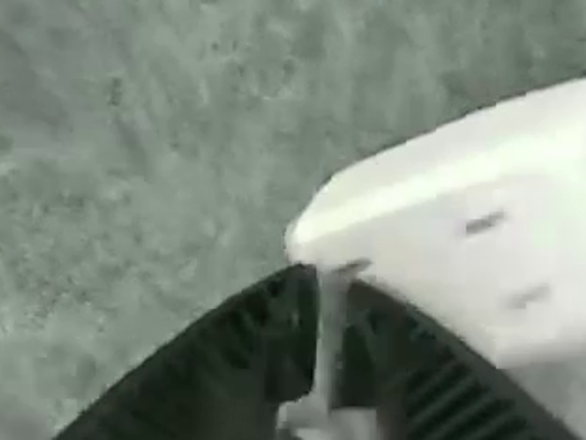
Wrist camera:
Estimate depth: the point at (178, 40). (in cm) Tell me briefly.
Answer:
It's 13.9 cm away.
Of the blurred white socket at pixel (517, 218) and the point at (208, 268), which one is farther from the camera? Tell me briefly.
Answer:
The point at (208, 268), I'd say.
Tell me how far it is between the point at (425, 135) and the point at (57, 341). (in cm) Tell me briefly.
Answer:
About 9.7 cm apart.
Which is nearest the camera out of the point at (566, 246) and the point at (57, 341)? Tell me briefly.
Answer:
The point at (566, 246).
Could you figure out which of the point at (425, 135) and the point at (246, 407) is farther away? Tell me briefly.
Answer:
The point at (425, 135) is the more distant one.
